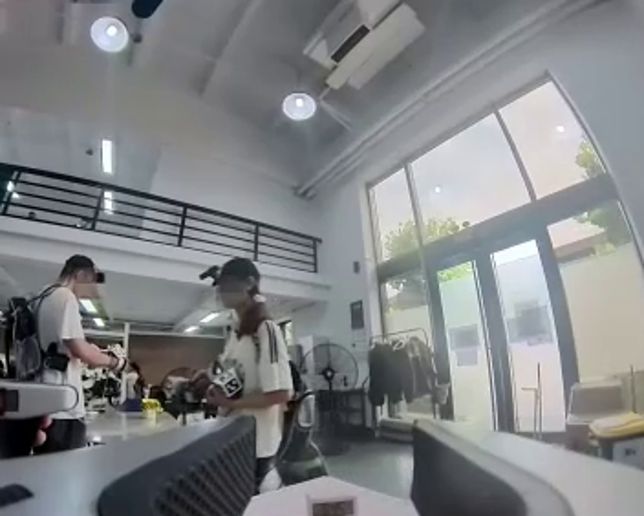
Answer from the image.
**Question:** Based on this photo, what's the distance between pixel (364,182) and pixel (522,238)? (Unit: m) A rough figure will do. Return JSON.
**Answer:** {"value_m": 3.04}

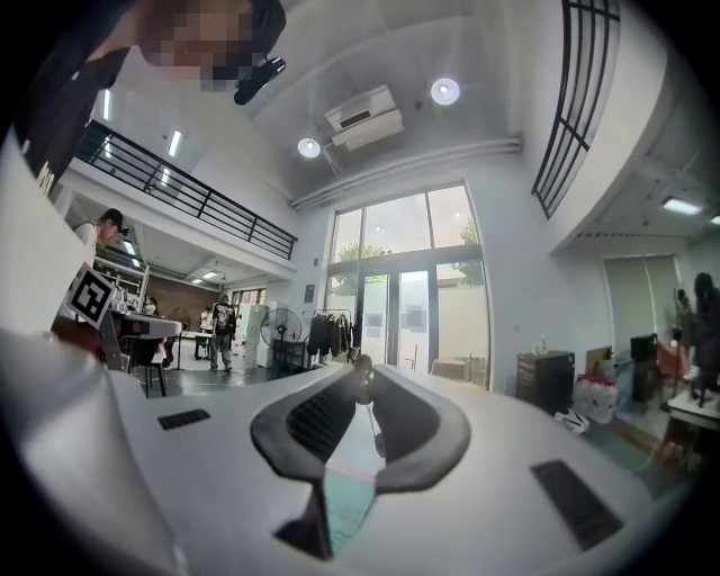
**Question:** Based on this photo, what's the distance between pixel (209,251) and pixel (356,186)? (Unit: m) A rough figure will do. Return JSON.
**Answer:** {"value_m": 3.78}

